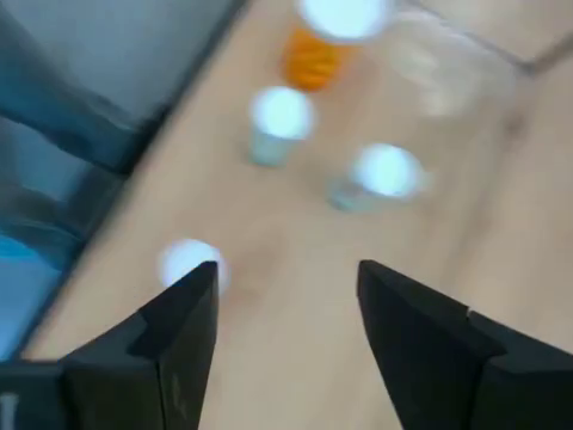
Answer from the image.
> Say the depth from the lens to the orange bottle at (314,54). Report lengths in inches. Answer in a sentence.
From the lens, the orange bottle at (314,54) is about 8.7 in away.
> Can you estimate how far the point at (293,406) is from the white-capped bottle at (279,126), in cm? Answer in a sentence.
The distance separating the white-capped bottle at (279,126) and the point at (293,406) is roughly 16.1 cm.
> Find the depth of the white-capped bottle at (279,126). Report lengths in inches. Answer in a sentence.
The range from the camera to the white-capped bottle at (279,126) is 7.4 in.
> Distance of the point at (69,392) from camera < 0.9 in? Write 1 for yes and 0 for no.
0
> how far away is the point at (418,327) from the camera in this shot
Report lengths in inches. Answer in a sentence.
Measured from the camera, the point at (418,327) is 3.1 in away.
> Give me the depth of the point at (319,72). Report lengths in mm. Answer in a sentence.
From the lens, the point at (319,72) is about 242 mm away.
